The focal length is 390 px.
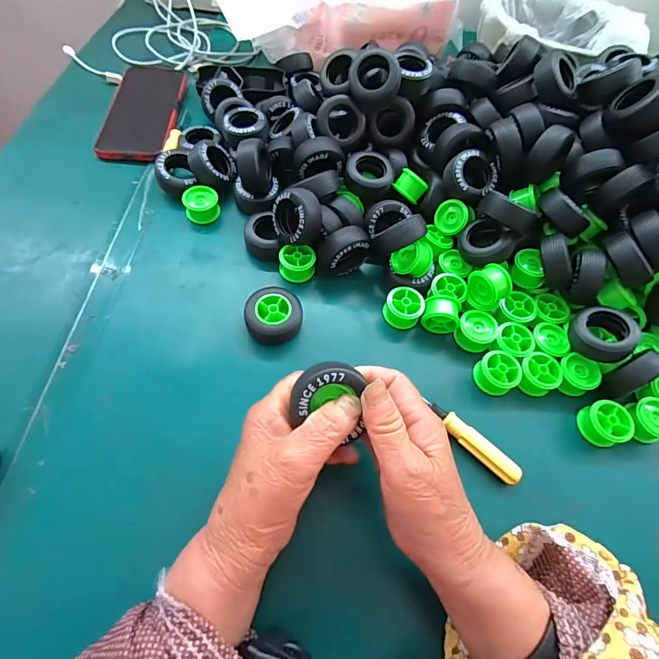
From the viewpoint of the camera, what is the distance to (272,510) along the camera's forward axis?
20.6cm

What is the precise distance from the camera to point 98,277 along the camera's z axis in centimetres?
36.1

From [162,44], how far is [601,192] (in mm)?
611

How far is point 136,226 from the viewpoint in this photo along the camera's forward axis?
39.6cm

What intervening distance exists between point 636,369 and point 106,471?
0.42 m

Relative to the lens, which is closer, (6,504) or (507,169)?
(6,504)

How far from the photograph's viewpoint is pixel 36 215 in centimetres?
39.2

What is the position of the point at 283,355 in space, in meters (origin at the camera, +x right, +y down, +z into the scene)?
(-0.041, 0.023, 0.348)

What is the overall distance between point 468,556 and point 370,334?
19.4cm

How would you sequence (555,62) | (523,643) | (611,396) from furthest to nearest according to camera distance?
1. (555,62)
2. (611,396)
3. (523,643)

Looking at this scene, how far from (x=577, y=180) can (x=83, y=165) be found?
1.664ft

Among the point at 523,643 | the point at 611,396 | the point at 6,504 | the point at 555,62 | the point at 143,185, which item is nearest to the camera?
the point at 523,643

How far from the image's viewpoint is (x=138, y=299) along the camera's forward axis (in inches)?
13.95

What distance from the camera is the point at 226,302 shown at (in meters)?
0.36

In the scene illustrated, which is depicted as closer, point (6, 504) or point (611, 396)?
point (6, 504)

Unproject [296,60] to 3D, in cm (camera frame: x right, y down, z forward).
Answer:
(-4.4, -35.6, 51.0)

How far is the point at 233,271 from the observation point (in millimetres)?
380

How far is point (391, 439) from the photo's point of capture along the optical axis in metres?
0.22

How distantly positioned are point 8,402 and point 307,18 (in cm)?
55.2

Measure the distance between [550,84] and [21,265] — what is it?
0.53 meters

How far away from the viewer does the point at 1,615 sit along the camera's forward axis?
24.0cm

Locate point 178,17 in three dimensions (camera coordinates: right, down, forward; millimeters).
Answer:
(-233, -479, 592)

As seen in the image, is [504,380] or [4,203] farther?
[4,203]
